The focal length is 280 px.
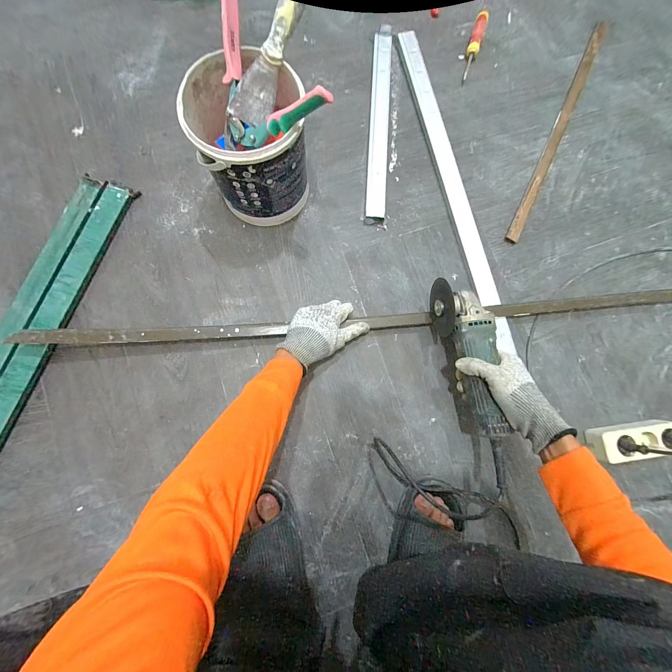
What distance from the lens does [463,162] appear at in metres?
0.64

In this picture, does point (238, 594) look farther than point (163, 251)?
No

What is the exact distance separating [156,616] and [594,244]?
891 mm

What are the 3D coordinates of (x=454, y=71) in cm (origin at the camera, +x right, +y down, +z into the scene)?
(27.2, -60.7, 65.3)

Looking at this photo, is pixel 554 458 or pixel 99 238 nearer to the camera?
pixel 554 458

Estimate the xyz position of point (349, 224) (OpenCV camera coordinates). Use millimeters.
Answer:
(28, -232, 591)

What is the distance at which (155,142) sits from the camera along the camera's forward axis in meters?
0.58

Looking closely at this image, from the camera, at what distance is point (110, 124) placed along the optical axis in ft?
1.93

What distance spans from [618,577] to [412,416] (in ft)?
1.19

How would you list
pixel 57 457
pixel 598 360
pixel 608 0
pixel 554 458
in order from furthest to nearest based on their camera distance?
pixel 608 0 > pixel 598 360 > pixel 57 457 > pixel 554 458

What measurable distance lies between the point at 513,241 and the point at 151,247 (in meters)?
0.74

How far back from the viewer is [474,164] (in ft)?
2.09

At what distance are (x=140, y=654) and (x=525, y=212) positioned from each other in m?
0.81

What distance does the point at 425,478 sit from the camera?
0.52 m

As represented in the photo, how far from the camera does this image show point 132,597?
176 millimetres

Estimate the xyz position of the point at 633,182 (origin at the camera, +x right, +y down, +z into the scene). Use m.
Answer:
(0.681, -0.351, 0.650)

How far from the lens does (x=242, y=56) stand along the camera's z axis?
16.62 inches

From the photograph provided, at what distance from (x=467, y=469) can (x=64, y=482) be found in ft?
2.42

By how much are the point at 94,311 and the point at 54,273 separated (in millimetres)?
90

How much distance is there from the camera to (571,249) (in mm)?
617

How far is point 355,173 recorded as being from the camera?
0.61 meters

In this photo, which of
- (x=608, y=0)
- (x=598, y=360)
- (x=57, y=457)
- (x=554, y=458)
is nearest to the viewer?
(x=554, y=458)

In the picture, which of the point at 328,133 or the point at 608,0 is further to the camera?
the point at 608,0
